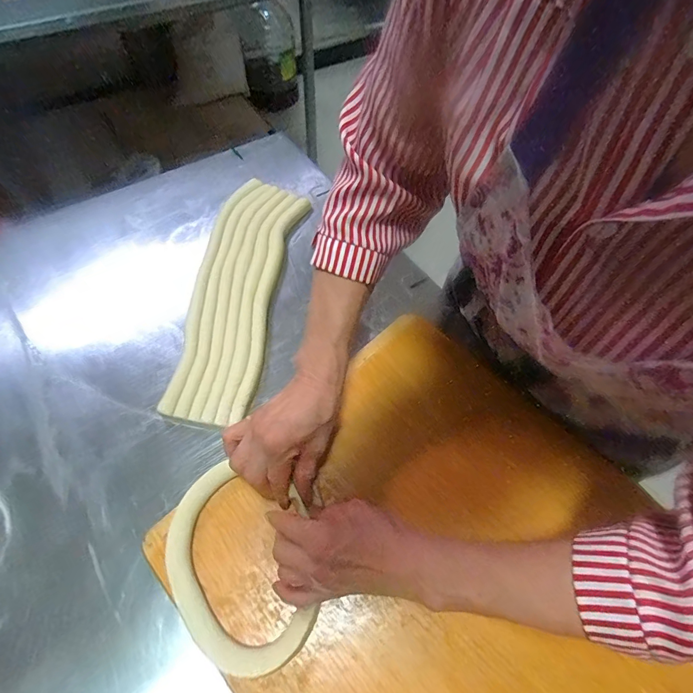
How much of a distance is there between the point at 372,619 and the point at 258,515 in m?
0.143

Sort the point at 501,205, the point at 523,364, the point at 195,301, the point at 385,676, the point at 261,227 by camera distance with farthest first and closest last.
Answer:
the point at 261,227 > the point at 195,301 > the point at 523,364 > the point at 385,676 > the point at 501,205

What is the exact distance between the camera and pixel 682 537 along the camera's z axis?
0.761ft

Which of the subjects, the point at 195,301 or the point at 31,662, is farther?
the point at 195,301

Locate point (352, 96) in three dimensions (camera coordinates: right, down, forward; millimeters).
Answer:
(5, -220, 347)

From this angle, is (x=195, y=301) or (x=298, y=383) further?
(x=195, y=301)

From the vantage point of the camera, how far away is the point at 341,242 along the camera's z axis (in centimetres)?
37.0

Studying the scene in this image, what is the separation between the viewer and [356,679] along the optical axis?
338mm

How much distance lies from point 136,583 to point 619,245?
46.8 centimetres

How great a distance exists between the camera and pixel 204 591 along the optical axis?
0.355 meters

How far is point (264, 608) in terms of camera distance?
355 millimetres

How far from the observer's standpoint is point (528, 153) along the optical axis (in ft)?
0.727

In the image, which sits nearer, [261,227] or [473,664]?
[473,664]

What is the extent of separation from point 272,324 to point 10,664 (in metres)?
0.398

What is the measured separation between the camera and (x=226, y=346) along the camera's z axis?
0.484 meters

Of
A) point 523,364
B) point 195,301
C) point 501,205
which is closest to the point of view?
point 501,205

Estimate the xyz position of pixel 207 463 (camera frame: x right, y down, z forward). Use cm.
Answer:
(-14.9, 12.5, 42.4)

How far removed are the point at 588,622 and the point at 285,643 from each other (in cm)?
23.6

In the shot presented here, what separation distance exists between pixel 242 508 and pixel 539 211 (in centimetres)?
37.0

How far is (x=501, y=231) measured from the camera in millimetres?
259

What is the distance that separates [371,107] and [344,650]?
18.11 inches

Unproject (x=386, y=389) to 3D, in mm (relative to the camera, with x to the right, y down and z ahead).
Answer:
(49, 52, 477)

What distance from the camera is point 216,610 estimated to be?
1.148 ft
